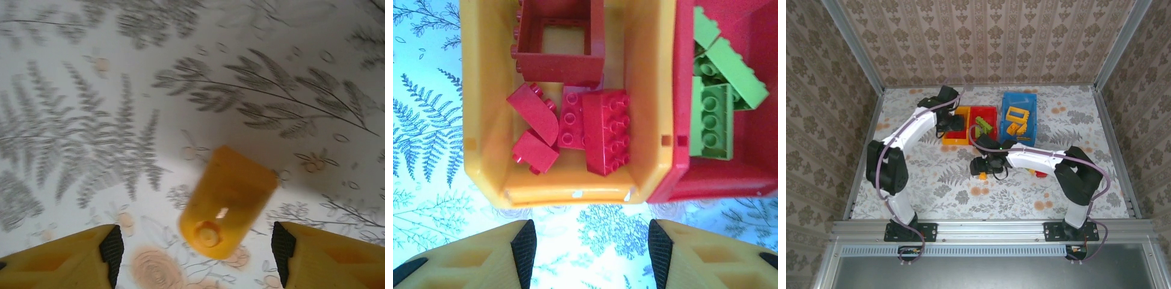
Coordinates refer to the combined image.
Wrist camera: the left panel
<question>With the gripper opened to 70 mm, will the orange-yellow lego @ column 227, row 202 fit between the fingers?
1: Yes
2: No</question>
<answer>1: Yes</answer>
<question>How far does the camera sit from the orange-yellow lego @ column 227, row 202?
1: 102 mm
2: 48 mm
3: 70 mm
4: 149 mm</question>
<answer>1: 102 mm</answer>
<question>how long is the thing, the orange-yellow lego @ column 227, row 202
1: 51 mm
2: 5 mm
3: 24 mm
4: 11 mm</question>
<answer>1: 51 mm</answer>
